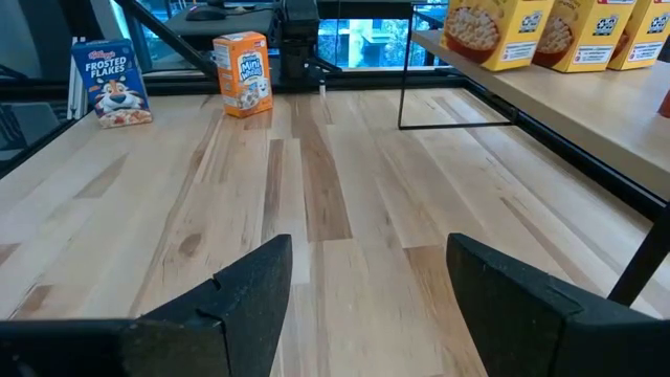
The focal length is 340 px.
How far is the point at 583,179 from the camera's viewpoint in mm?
429

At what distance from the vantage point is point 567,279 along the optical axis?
290mm

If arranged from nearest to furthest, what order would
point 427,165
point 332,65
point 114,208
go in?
point 114,208 < point 427,165 < point 332,65

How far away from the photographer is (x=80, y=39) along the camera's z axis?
596 mm

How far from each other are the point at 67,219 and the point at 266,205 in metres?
0.203

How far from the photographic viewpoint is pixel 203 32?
947 mm

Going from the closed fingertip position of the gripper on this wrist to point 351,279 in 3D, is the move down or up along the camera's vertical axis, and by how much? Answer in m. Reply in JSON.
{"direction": "down", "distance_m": 0.058}

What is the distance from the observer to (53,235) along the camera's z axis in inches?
12.84

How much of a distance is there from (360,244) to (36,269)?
11.18 inches

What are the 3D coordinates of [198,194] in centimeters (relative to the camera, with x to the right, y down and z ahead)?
(-16.4, 0.7, 38.8)

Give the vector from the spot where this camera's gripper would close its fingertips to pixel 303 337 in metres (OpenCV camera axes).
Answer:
(-0.038, 0.088, 0.132)

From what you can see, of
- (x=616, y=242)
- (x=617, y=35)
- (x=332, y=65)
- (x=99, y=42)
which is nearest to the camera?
(x=617, y=35)

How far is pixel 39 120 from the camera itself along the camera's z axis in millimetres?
646

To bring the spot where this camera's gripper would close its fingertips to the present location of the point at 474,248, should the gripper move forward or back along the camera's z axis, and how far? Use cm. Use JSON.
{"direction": "back", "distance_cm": 1.8}

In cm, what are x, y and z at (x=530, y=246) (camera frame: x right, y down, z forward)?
(18.1, 5.6, 32.3)

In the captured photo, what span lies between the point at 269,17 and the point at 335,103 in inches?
24.55

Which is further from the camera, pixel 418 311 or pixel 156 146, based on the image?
pixel 156 146

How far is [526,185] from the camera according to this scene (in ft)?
1.360

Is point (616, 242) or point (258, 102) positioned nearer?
point (616, 242)

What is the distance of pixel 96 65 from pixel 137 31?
8.54 inches

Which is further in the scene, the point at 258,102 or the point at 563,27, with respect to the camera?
the point at 258,102

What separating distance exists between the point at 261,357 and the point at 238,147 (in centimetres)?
44.1

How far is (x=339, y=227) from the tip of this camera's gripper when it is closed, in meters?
0.234

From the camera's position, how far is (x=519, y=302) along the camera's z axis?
69 mm

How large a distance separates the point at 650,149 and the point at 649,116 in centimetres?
5.5

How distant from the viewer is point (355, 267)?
0.298 meters

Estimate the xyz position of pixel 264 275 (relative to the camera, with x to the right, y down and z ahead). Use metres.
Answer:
(-0.018, 0.020, 0.079)
